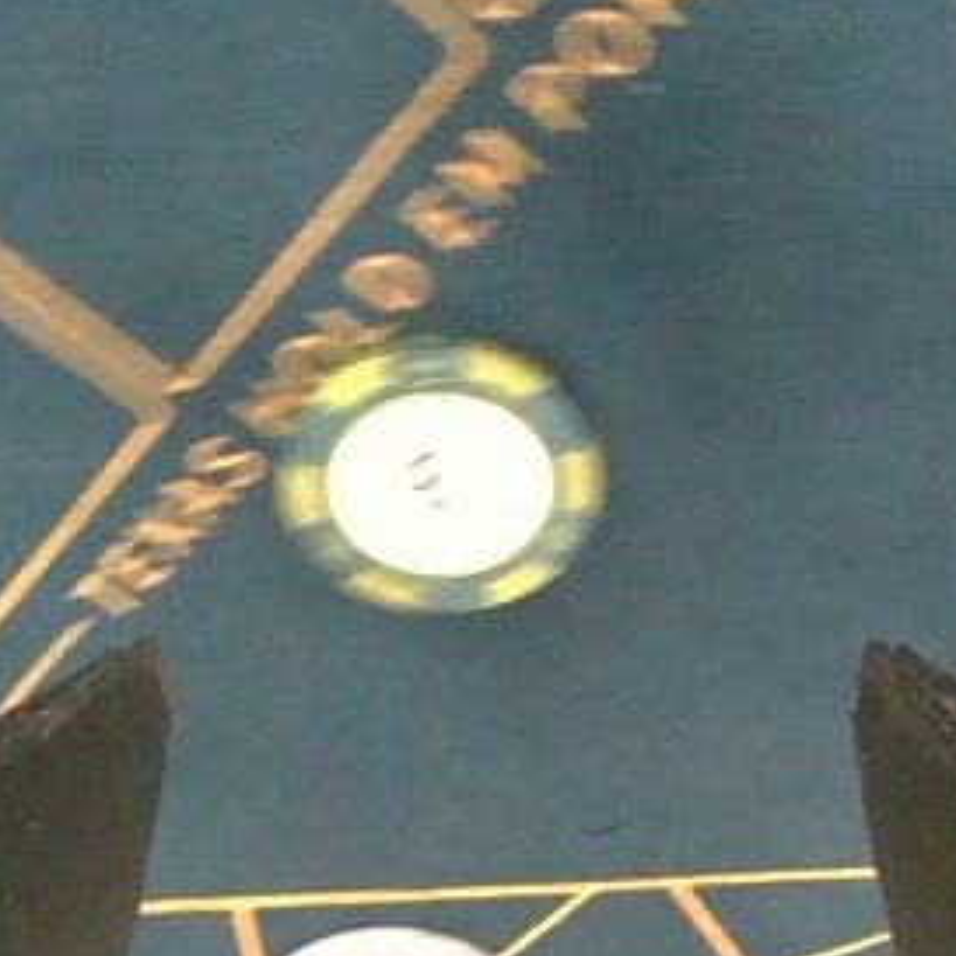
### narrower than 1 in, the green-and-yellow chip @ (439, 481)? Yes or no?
No

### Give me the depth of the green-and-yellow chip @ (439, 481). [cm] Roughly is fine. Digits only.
18

